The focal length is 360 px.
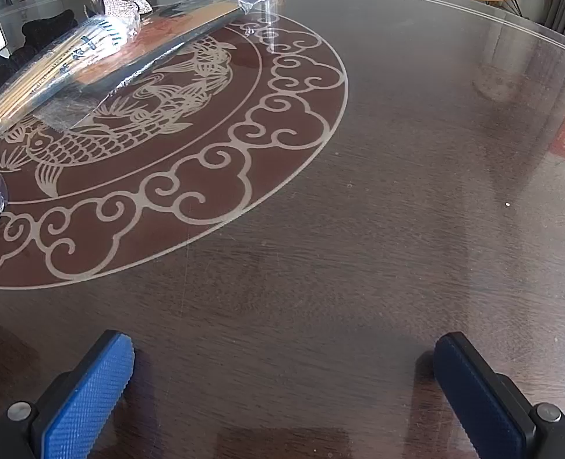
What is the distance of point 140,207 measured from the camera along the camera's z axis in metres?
0.15

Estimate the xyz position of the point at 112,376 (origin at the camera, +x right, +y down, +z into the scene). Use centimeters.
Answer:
(-5.2, 4.5, 9.4)

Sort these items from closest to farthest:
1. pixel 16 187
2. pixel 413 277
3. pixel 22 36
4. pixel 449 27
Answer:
pixel 413 277 → pixel 16 187 → pixel 449 27 → pixel 22 36

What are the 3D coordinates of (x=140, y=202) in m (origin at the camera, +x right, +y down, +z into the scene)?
(-0.065, -0.012, 0.156)

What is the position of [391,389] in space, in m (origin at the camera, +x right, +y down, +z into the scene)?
(0.037, 0.054, 0.108)

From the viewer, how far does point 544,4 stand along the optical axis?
158.3cm

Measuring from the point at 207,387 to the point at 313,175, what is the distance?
0.10m

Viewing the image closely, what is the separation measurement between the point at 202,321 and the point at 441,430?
0.09 meters

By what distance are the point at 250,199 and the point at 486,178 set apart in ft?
0.40

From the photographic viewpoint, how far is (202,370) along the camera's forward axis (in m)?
0.11

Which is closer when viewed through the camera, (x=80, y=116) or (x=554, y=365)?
(x=554, y=365)

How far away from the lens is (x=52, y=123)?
0.19 meters

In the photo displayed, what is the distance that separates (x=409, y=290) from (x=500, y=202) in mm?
77

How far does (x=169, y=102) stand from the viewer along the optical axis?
8.02 inches

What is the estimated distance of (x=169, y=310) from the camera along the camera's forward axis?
0.12 m

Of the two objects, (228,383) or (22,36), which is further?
(22,36)

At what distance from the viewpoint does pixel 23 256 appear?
0.14 meters

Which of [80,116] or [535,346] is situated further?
[80,116]

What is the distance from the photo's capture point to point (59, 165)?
0.569ft

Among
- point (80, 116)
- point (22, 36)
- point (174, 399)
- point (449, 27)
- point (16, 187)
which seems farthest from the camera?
point (22, 36)

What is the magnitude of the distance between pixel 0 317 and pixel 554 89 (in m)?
0.43

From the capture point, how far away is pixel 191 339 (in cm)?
11.9

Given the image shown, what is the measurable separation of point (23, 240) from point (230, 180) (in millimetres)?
110
